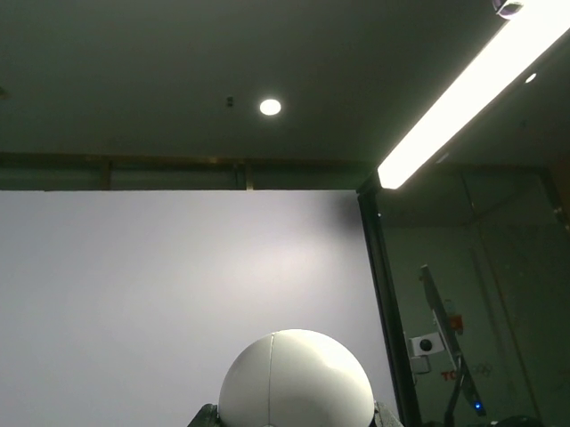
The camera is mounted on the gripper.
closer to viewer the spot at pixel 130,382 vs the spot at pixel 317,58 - the spot at pixel 130,382
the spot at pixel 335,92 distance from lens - 2.12 meters
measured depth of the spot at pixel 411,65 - 1.97 meters
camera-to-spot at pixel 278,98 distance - 2.12 meters
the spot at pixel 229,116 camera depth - 2.25 meters
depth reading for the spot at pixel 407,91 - 2.16 meters
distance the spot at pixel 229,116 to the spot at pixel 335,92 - 0.62 meters
